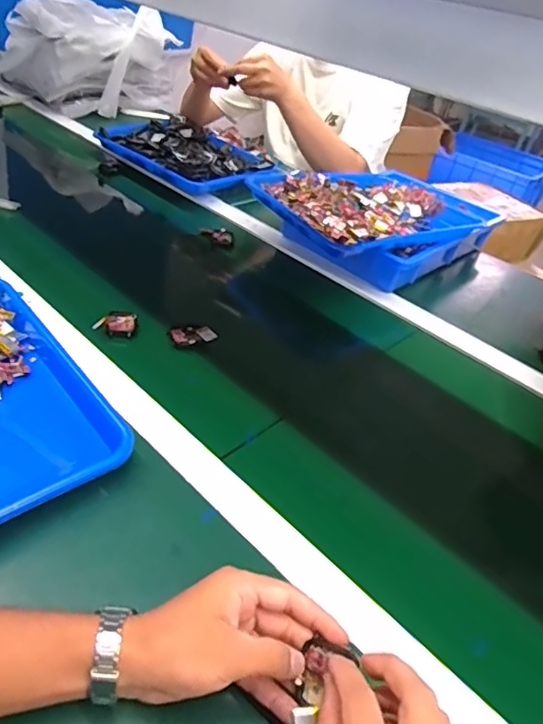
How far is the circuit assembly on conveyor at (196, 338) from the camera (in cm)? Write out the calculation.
Endpoints: (169, 338), (217, 334)
True size ≈ 6.0 cm
Size in the image = √((217 − 169)² + (338 − 334)²) = 48 px
Focal length ≈ 550 px
Distance from the camera = focal length × true size / size in the image = 550 × 6.0 / 48 = 68.8 cm
